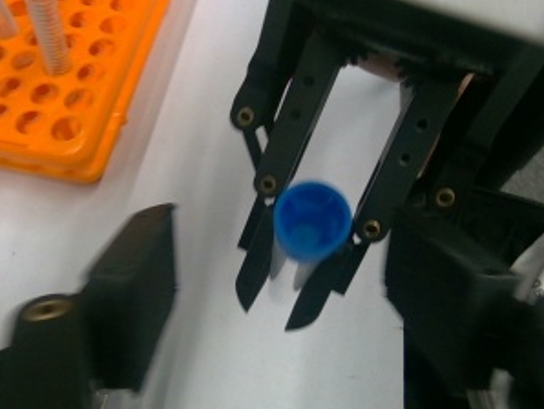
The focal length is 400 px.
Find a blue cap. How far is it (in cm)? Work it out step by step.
Position in the image: (313, 212)
Opposite edges: (288, 189), (333, 251)
Apparent size = sqrt((333 - 288)**2 + (251 - 189)**2) = 77 px
Real size ~ 1.9 cm
Distance from the camera = focal length * real size / apparent size = 400 * 1.9 / 77 = 9.9 cm
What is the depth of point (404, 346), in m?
0.248
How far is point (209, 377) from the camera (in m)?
0.232
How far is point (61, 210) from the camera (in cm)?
26.8
